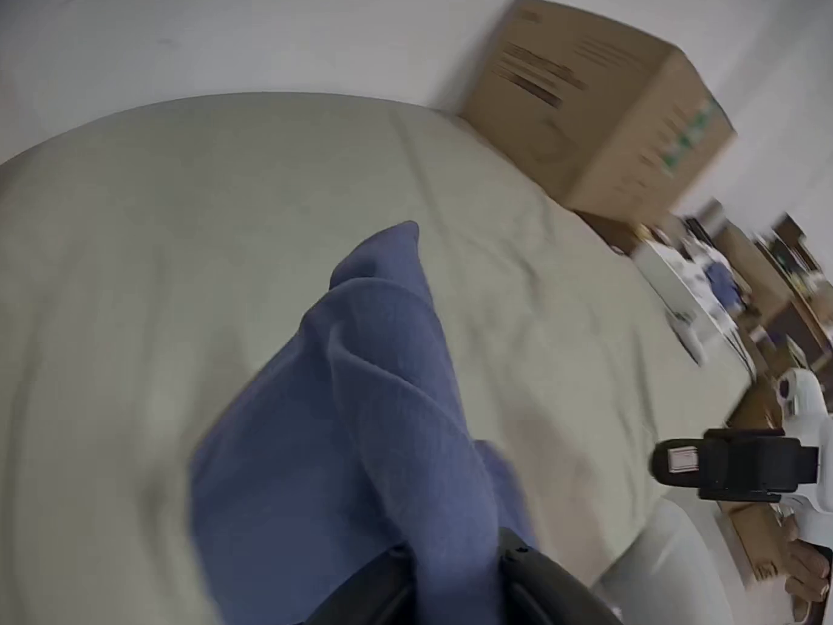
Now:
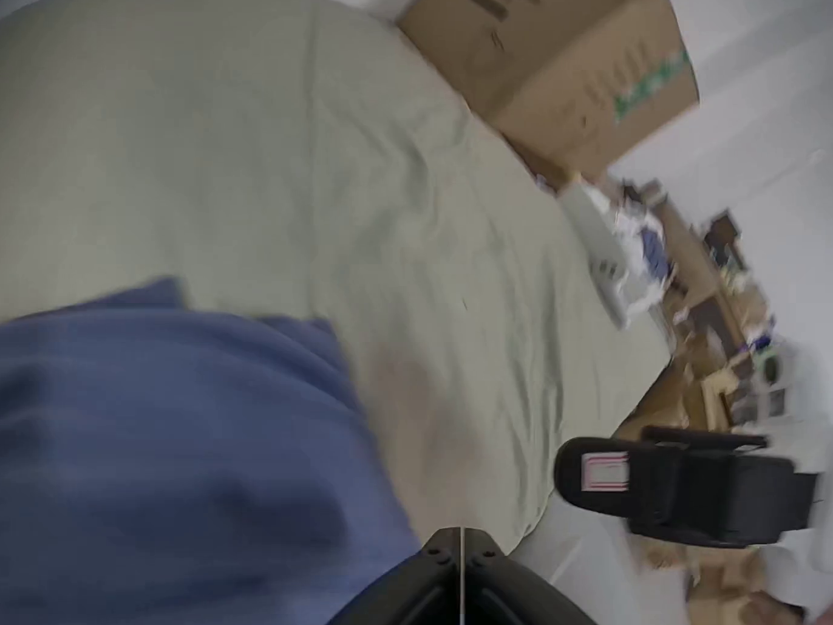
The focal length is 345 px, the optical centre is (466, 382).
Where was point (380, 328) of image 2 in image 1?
[538, 411]
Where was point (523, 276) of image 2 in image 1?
[618, 347]
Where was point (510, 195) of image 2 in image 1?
[596, 274]
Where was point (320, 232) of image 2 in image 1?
[488, 350]
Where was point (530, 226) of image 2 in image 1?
[616, 299]
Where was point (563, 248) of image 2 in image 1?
[645, 309]
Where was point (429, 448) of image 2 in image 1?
[578, 483]
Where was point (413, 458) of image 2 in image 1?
[570, 490]
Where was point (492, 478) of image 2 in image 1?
[616, 499]
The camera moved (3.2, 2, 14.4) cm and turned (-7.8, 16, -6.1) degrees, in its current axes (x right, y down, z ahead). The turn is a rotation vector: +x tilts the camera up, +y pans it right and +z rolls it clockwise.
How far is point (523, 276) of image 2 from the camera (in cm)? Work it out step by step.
In image 1: (618, 347)
Lens distortion: too large to triangulate
Estimated depth ≈ 40.0 cm
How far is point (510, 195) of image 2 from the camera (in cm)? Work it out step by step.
In image 1: (596, 274)
Lens distortion: too large to triangulate
Estimated depth ≈ 49.7 cm
